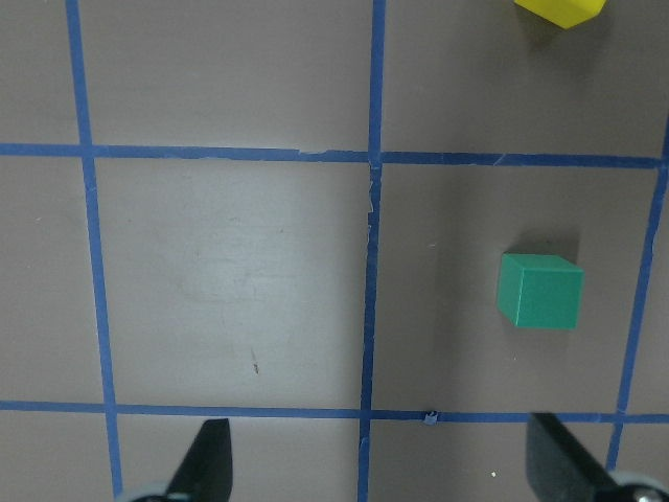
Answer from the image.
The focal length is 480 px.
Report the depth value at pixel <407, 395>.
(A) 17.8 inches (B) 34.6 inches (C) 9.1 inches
A
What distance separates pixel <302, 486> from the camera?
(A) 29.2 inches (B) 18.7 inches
B
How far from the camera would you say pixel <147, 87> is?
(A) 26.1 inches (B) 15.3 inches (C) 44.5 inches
B
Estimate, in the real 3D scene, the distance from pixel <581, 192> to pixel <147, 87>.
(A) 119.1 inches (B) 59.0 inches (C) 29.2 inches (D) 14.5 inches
D
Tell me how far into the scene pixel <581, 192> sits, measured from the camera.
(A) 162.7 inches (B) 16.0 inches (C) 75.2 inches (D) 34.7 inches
B
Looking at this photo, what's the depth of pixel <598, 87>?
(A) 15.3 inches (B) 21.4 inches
A
